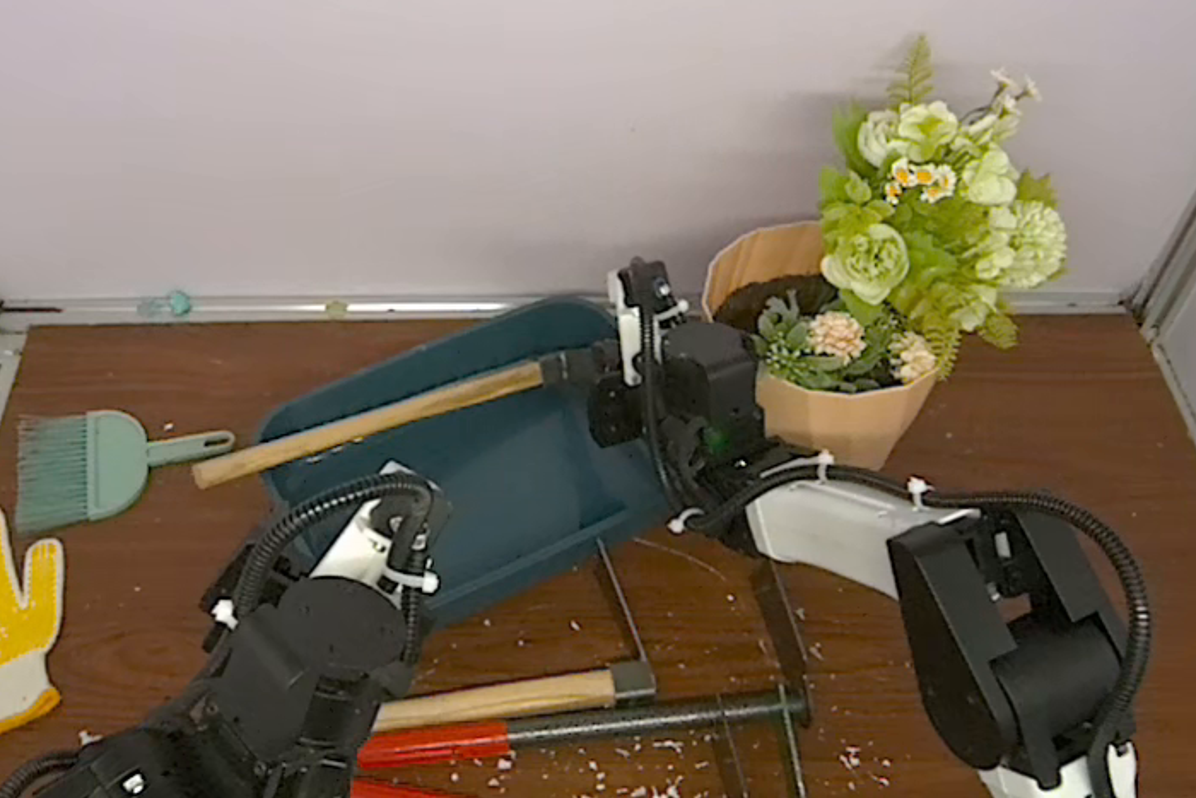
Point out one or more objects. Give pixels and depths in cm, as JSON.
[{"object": "green artificial flowers", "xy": [933, 243], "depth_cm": 89.7}]
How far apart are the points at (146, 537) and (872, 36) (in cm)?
75.0
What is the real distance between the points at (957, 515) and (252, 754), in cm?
39.0
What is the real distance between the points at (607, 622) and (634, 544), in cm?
7.7
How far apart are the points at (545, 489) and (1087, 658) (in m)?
0.617
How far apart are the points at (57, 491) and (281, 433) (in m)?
0.224
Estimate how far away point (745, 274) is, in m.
1.067
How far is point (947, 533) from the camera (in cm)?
64.3
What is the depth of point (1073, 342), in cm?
127.0
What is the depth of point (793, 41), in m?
1.025
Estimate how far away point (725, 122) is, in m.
1.102
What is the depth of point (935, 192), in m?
0.876
